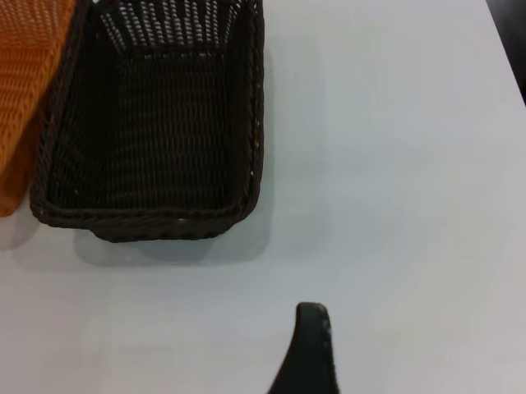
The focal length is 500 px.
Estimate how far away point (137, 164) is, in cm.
55.6
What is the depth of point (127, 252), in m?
0.513
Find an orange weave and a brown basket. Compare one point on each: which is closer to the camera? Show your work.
Orange weave: at (34, 25), depth ≈ 65.2 cm
Brown basket: at (150, 152), depth ≈ 56.4 cm
Depths: 56.4 < 65.2
Closer to the camera: brown basket
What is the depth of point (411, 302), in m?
0.470
